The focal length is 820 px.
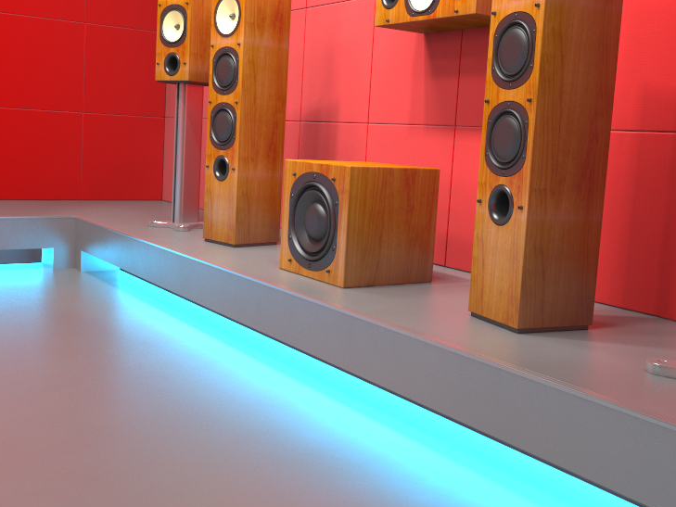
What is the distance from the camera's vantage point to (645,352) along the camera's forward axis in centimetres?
187

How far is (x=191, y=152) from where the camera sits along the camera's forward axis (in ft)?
11.8

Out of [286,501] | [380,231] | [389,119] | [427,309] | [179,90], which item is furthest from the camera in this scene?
[179,90]

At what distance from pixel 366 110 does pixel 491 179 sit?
132 centimetres

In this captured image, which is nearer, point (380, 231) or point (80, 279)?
point (380, 231)

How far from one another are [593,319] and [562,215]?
14.7 inches

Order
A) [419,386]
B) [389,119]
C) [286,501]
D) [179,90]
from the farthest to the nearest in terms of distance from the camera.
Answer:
[179,90] → [389,119] → [419,386] → [286,501]

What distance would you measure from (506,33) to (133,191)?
10.8 feet

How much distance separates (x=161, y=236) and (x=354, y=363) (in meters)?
1.48

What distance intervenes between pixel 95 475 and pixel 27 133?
326cm

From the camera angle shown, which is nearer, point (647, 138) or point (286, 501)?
point (286, 501)

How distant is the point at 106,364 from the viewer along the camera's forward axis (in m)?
2.37

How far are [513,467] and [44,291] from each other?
7.23 ft

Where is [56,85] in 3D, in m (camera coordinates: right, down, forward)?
(-1.56, -0.93, 4.48)

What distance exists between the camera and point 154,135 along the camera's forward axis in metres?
4.86

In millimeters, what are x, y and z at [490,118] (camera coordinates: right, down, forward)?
(378, -337, 2052)

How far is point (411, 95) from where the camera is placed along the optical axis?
3.07m

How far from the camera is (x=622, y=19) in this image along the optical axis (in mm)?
2328

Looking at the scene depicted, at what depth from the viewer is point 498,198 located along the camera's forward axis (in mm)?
2046

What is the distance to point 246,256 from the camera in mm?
2929

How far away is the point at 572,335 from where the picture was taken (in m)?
2.00

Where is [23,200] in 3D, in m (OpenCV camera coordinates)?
(-1.73, -0.29, 4.46)

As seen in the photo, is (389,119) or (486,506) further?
(389,119)
